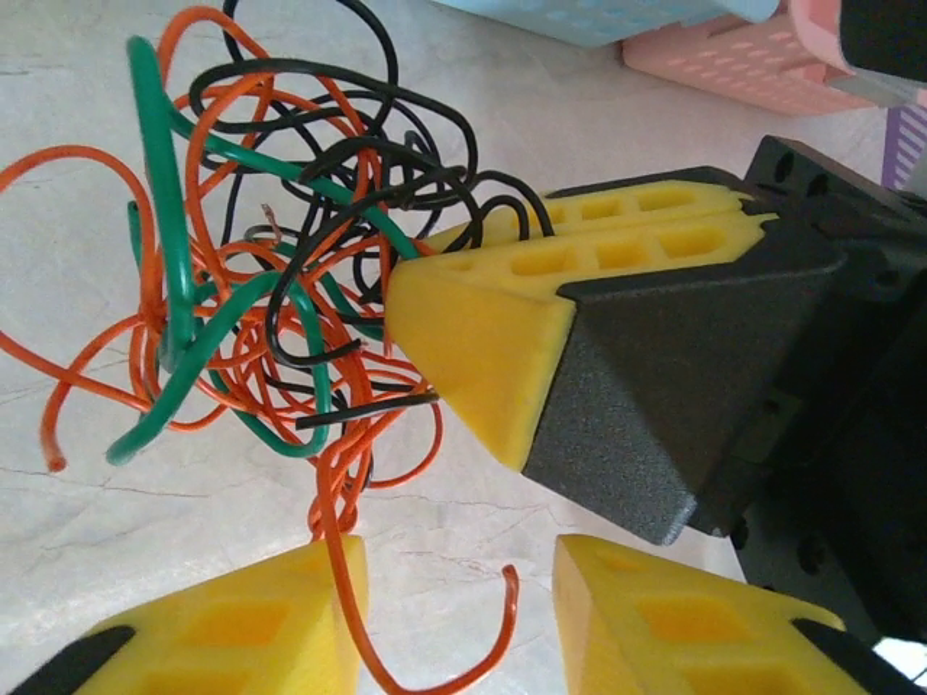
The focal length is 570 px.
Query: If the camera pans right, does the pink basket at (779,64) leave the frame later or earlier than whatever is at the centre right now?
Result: later
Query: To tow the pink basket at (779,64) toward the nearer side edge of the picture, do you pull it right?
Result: yes
